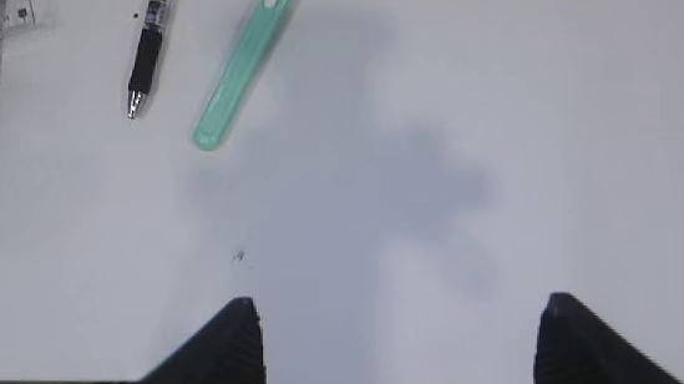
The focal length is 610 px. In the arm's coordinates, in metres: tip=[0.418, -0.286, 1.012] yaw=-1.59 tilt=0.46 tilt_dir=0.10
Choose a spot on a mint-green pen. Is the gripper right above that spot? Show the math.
Mint-green pen: pixel (253, 46)
Spot straight below the gripper: (410, 242)
Gap right in the picture: about -0.091 m
Gap up in the picture: about 0.114 m
Picture right, in the arm's axes = (cos(yaw), sin(yaw)) = (cos(-1.59), sin(-1.59)) = (-0.019, -1.000)
Picture up, in the arm's axes = (-sin(yaw), cos(yaw)) = (1.000, -0.019)
Move = gap right * picture right + gap up * picture up = -0.091 * (-0.019, -1.000) + 0.114 * (1.000, -0.019) = (0.116, 0.089) m
Goal = tip + move = (0.418, -0.286) + (0.116, 0.089) = (0.534, -0.197) m
Length of the move = sqrt(0.116^2 + 0.089^2) = 0.146 m
Lined up (within 0.02 m)? 0.146 >= 0.02, so no
